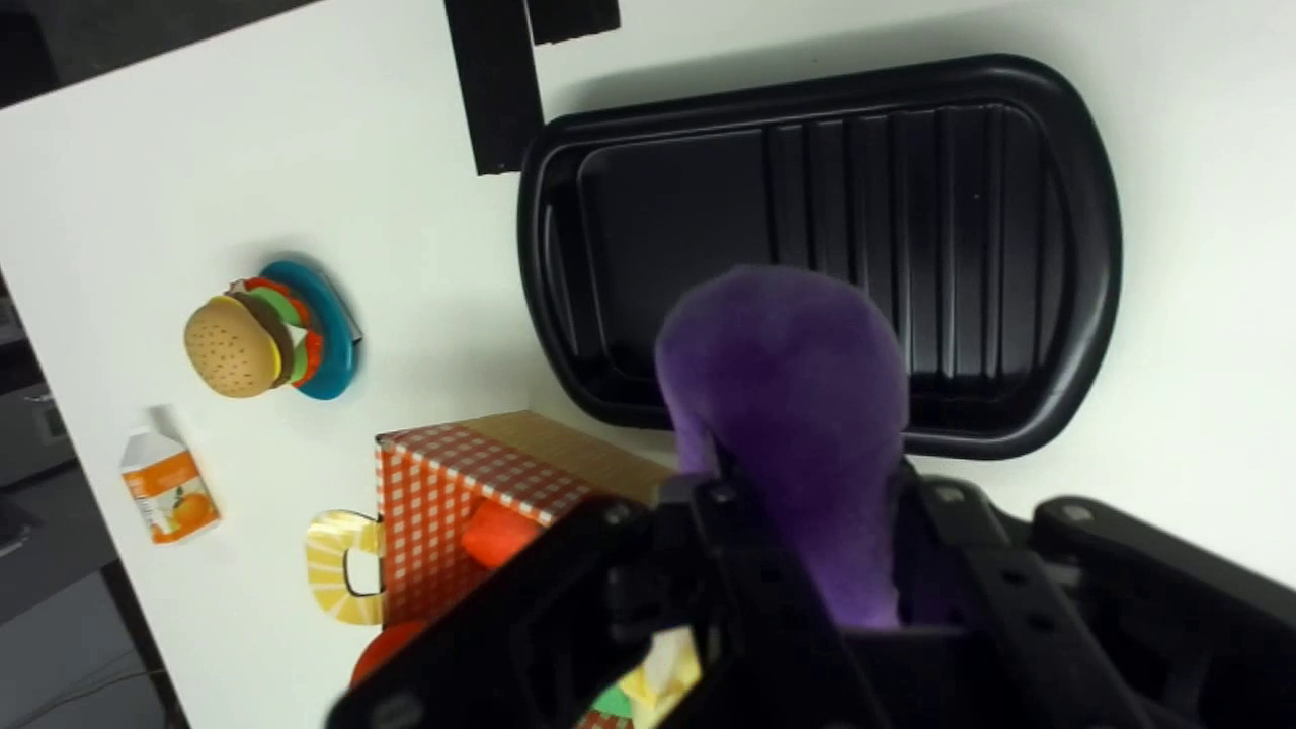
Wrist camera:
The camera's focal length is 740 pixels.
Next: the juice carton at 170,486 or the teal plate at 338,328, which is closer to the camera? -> The teal plate.
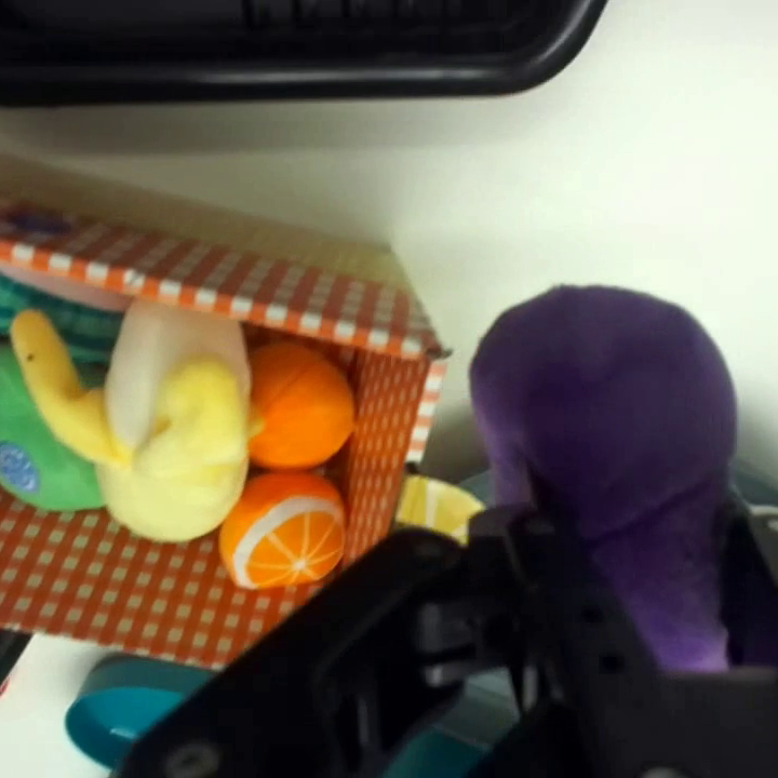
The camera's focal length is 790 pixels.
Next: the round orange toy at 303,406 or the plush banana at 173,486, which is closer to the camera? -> The plush banana.
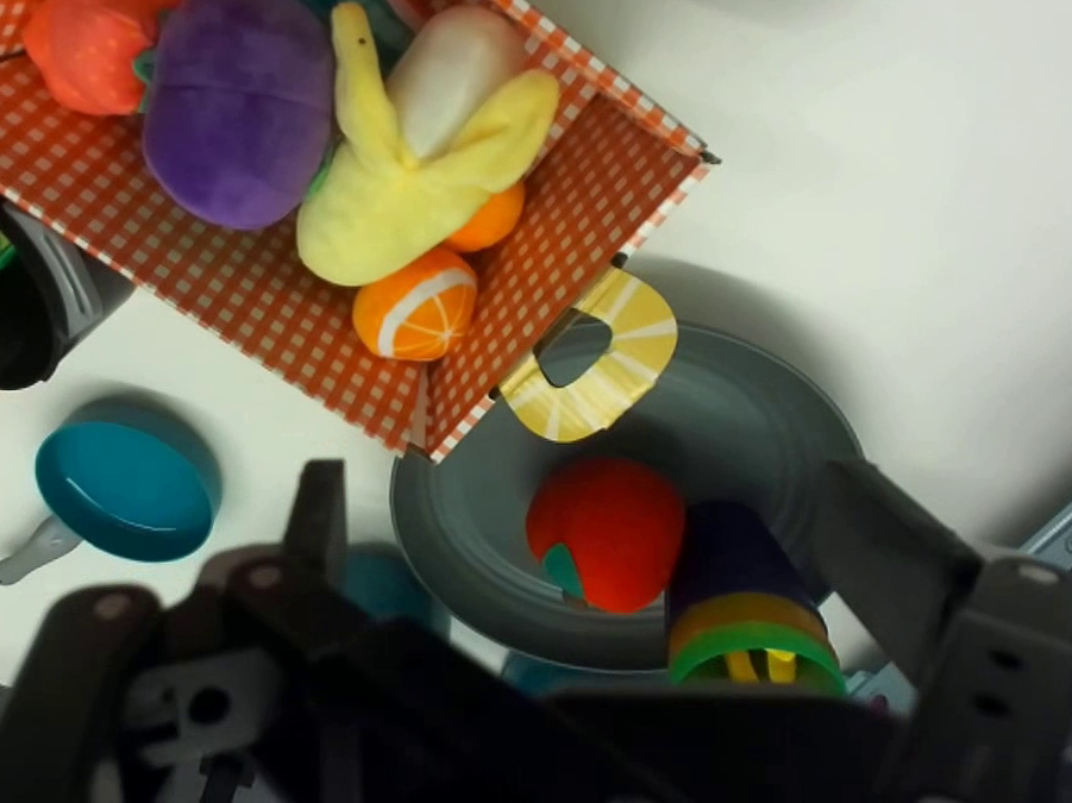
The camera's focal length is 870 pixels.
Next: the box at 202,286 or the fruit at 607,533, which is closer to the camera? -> The box.
